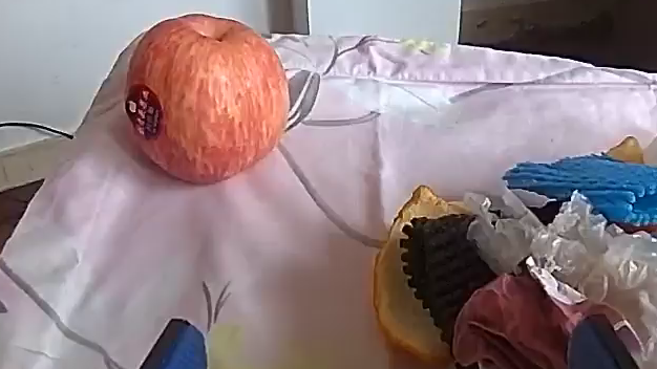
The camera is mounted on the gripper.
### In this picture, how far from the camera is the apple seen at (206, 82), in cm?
approx. 27.7 cm

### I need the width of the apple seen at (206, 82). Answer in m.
approx. 0.077 m

